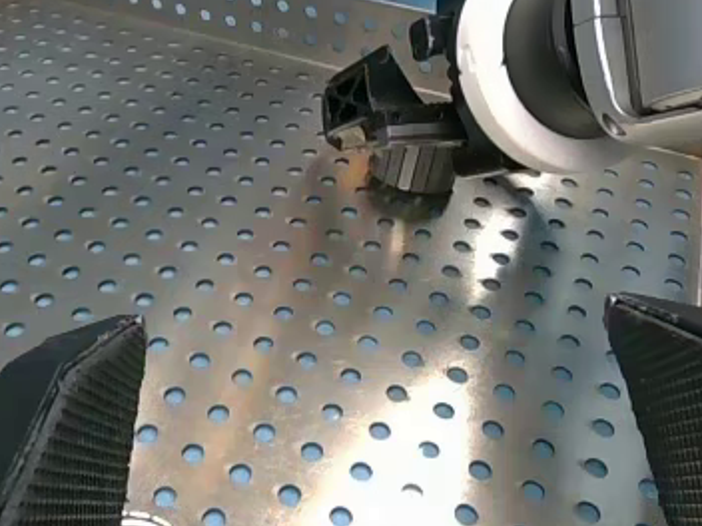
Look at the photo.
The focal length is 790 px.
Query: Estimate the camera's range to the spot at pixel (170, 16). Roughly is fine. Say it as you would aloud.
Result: forty-one centimetres
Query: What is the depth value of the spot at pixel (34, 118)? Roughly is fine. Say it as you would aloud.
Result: thirty-four centimetres
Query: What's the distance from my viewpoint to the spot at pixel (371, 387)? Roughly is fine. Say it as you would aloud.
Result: twenty-four centimetres
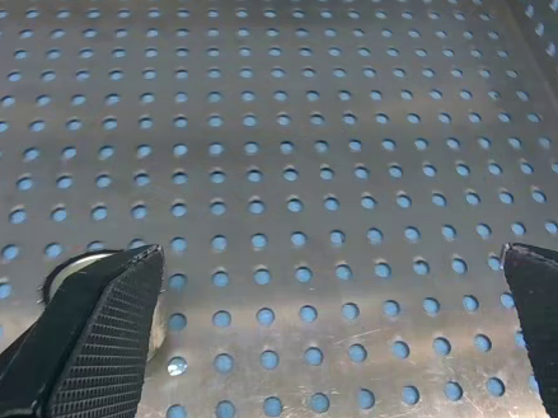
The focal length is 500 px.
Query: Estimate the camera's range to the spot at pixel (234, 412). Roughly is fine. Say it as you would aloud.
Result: eighteen centimetres
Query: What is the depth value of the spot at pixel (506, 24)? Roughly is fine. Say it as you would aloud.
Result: thirty centimetres
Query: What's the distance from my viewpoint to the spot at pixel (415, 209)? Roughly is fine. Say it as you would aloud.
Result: twenty-three centimetres
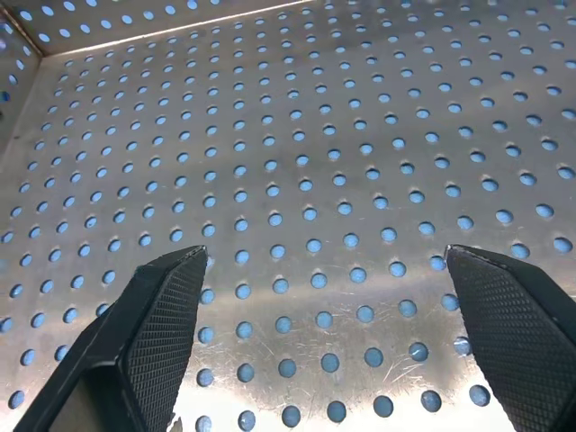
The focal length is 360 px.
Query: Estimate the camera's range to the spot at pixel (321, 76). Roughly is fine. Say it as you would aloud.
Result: twenty-two centimetres
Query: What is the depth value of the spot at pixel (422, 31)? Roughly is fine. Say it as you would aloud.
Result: twenty-three centimetres
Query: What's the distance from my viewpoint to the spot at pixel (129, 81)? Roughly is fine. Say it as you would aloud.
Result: twenty-five centimetres
